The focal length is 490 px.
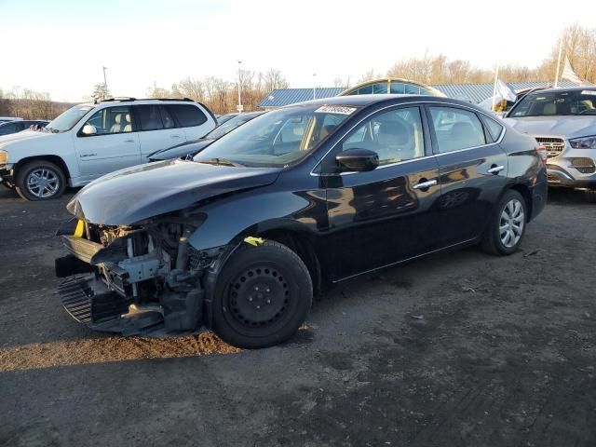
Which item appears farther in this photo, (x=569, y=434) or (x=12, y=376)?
(x=12, y=376)

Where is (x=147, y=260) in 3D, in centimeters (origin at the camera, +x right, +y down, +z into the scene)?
(-96, 23, 310)

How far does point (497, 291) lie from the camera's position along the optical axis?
4367 mm

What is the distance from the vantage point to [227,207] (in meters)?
3.16

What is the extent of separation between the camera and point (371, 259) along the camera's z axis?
3.92 m

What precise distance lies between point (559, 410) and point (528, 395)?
0.17 metres

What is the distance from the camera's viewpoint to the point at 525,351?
3271 mm

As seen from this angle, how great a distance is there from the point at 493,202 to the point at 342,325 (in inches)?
88.0

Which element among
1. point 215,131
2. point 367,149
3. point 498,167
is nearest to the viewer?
point 367,149

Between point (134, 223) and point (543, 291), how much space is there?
11.5 ft

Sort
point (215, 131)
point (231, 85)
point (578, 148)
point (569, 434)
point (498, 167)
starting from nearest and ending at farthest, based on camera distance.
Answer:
point (569, 434)
point (498, 167)
point (578, 148)
point (215, 131)
point (231, 85)

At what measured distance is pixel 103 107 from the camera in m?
9.52

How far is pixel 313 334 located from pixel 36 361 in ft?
6.19

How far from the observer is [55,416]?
2.64 meters

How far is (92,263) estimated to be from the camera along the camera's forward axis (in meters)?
3.10

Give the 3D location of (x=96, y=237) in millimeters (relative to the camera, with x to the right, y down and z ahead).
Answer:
(-1493, 100, 3594)

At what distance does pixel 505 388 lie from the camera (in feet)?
9.30

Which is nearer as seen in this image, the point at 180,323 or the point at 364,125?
the point at 180,323

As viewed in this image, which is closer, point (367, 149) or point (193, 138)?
point (367, 149)

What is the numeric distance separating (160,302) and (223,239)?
0.55 m

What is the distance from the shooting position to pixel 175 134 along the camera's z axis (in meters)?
10.1

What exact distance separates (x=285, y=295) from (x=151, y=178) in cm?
134

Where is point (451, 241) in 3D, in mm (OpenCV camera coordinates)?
(1449, 172, 4590)
